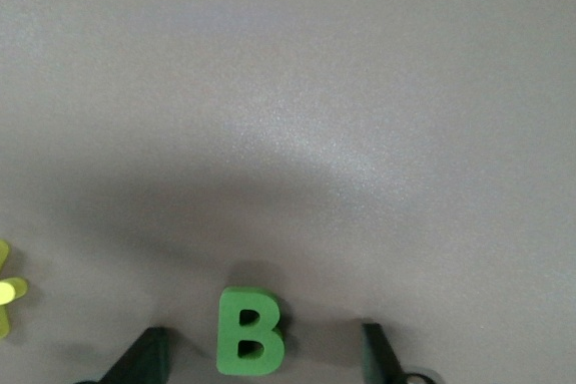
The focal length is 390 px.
Prompt: What's the small green letter's width?
Response: 2.1 cm

Prompt: Please tell me how long the small green letter is.
a) 6.1 cm b) 3.2 cm
Response: b

